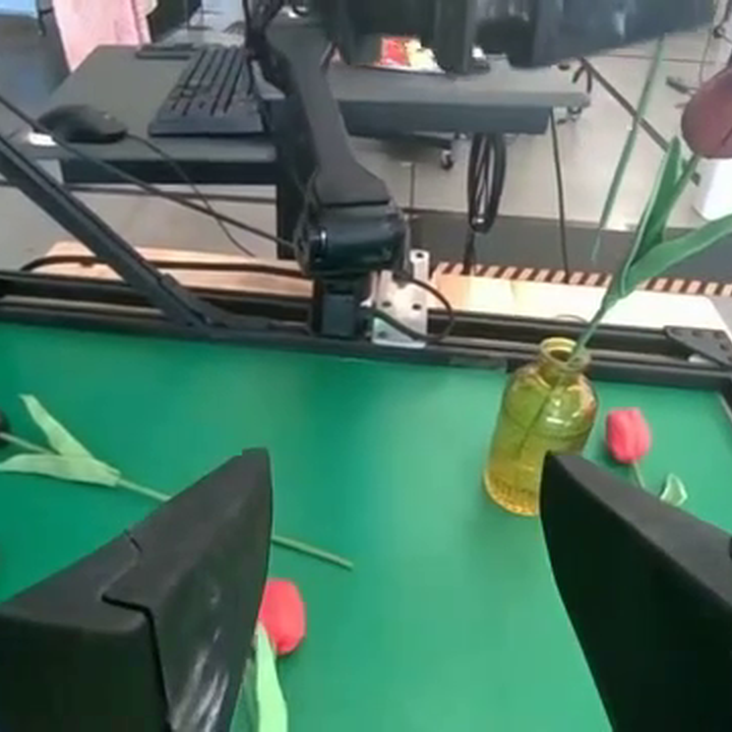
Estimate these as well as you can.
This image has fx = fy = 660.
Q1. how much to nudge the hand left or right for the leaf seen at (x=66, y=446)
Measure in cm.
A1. Around 22.5 cm to the left.

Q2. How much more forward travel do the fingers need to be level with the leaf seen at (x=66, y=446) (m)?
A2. About 0.348 m along the axis.

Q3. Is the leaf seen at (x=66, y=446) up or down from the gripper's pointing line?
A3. The gripper should go down.

